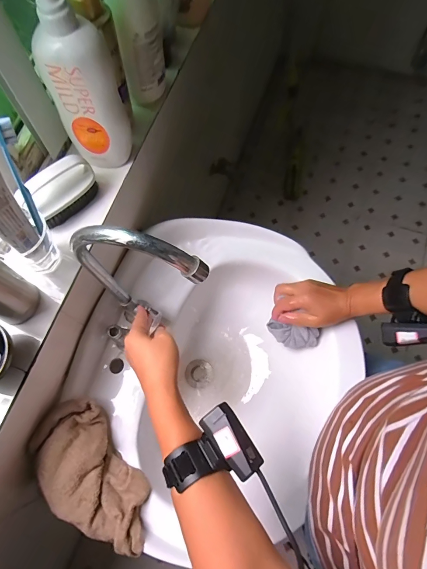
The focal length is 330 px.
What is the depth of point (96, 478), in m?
0.45
